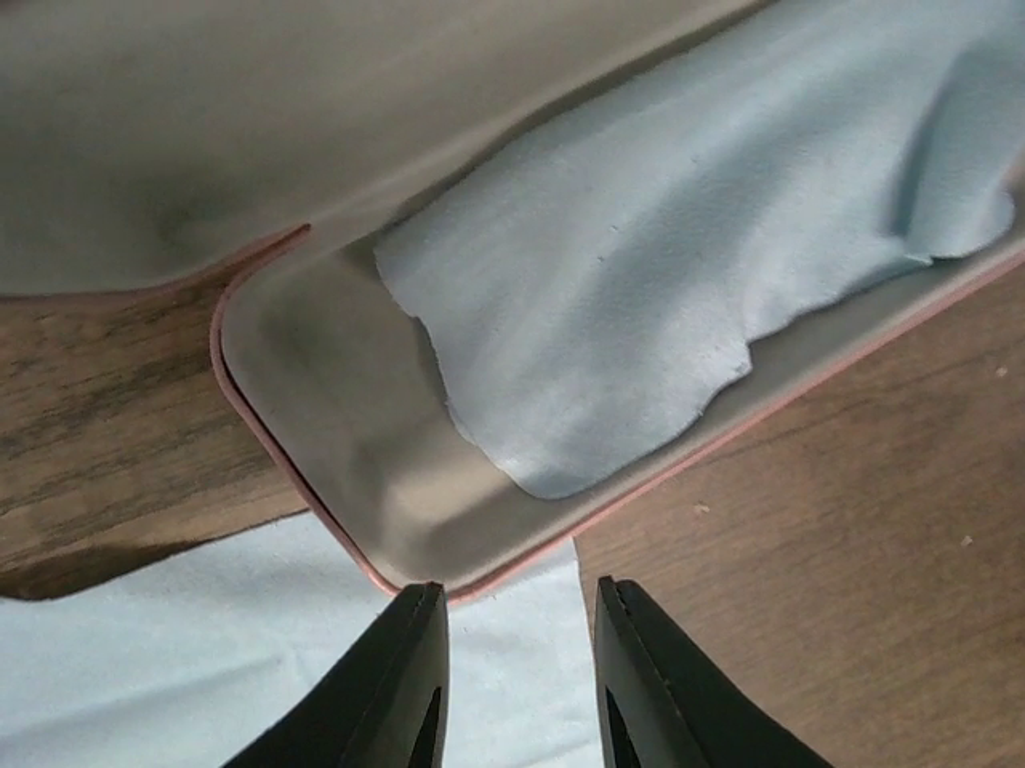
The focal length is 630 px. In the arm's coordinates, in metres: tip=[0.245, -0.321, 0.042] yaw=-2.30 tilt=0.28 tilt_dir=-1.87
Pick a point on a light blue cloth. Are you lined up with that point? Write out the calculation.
Light blue cloth: pixel (593, 280)
Where the gripper would land: (481, 518)
Error right in the picture: about 0.022 m
Error up in the picture: about 0.046 m
Picture right, in the arm's axes = (cos(yaw), sin(yaw)) = (cos(-2.30), sin(-2.30)) = (-0.666, -0.746)
Picture up, in the arm's axes = (-sin(yaw), cos(yaw)) = (0.746, -0.666)
Move = error right * picture right + error up * picture up = 0.022 * (-0.666, -0.746) + 0.046 * (0.746, -0.666) = (0.020, -0.047) m
Goal = tip + move = (0.245, -0.321) + (0.020, -0.047) = (0.265, -0.368) m
Length of the move = sqrt(0.020^2 + (-0.047)^2) = 0.051 m
Lined up (within 0.02 m)? 0.051 >= 0.02, so no
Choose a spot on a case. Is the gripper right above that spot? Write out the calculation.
Case: pixel (183, 136)
Where the gripper would land: (481, 518)
Error right in the picture: about -0.044 m
Error up in the picture: about 0.070 m
Picture right, in the arm's axes = (cos(yaw), sin(yaw)) = (cos(-2.30), sin(-2.30)) = (-0.666, -0.746)
Picture up, in the arm's axes = (-sin(yaw), cos(yaw)) = (0.746, -0.666)
Move = error right * picture right + error up * picture up = -0.044 * (-0.666, -0.746) + 0.070 * (0.746, -0.666) = (0.082, -0.014) m
Goal = tip + move = (0.245, -0.321) + (0.082, -0.014) = (0.327, -0.335) m
Length of the move = sqrt(0.082^2 + (-0.014)^2) = 0.083 m
Lined up (within 0.02 m)? 0.083 >= 0.02, so no
